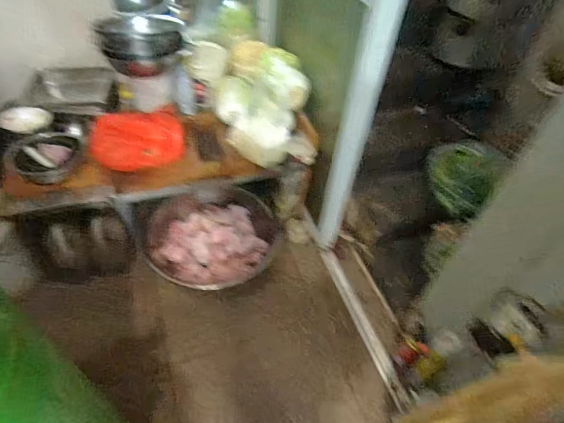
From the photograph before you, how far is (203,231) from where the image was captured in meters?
1.660

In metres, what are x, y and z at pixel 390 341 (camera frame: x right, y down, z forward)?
(0.465, 0.554, 1.605)

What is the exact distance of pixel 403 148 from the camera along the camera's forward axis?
1.630 m

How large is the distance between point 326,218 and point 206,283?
22.76 inches

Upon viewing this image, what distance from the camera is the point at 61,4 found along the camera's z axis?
151.2 centimetres

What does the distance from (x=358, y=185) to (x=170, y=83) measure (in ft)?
3.106

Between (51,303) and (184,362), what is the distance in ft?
1.861

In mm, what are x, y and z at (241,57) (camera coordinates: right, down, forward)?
(-170, -642, 1566)

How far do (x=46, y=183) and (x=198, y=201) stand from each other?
2.004 ft

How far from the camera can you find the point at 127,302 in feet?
4.989

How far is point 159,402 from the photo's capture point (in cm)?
130.7

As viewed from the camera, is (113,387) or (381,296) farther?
(381,296)

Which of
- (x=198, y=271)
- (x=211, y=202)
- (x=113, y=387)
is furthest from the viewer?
(x=211, y=202)

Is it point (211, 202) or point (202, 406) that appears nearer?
point (202, 406)

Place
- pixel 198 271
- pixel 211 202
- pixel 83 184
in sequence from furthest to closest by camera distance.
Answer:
pixel 211 202, pixel 198 271, pixel 83 184

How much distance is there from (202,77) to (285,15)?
432mm

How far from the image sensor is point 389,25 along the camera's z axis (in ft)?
3.392

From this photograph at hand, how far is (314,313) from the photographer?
1557 millimetres

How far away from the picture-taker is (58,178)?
1.408 meters

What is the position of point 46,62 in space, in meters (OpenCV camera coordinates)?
(-1.007, -0.637, 1.607)

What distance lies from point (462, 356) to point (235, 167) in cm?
103.0

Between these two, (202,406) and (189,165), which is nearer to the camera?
(202,406)

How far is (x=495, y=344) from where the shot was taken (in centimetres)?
101.1
